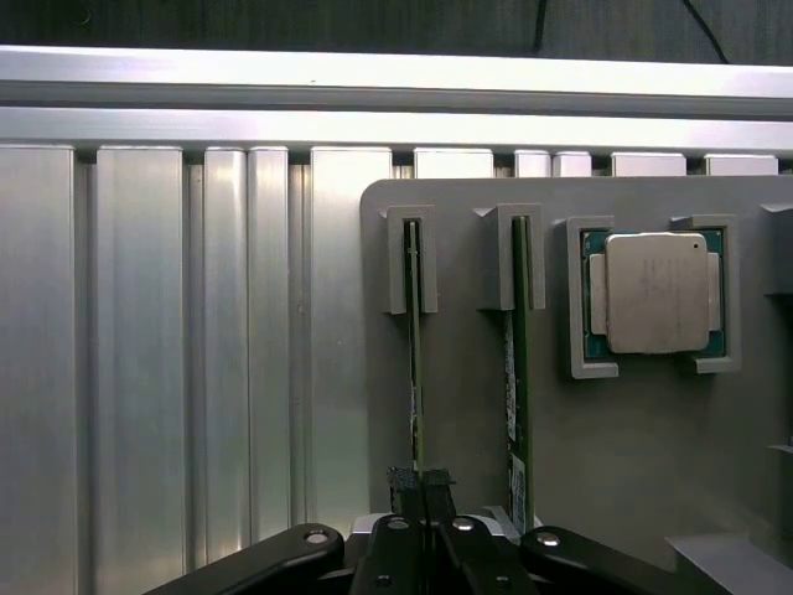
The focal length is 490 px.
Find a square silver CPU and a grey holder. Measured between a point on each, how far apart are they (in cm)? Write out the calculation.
Square silver CPU: pixel (656, 294), depth ≈ 17.3 cm
Grey holder: pixel (471, 410), depth ≈ 18.2 cm
Offset across the image ≈ 7.8 cm
Depth offset = 18.2 − 17.3 = 0.9 cm
Distance = √(offset across the image² + depth offset²) = √(7.8² + 0.9²) = 7.9 cm
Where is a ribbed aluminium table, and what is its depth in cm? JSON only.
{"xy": [150, 348], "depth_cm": 18.2}
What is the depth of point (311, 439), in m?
0.19
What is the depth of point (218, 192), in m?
0.18
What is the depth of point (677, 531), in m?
0.19
